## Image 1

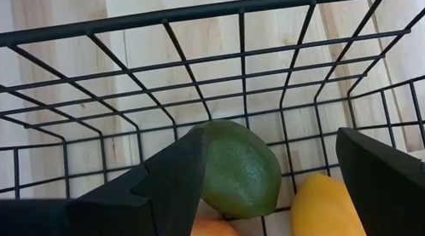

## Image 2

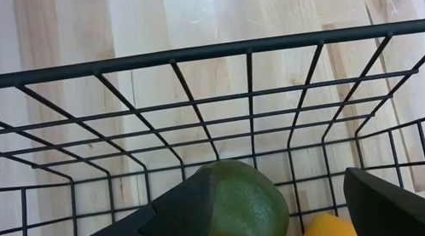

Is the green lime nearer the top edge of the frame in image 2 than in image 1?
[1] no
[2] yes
[1] no
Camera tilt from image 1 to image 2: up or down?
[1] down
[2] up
[2] up
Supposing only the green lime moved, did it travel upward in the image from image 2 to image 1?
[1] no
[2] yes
[2] yes
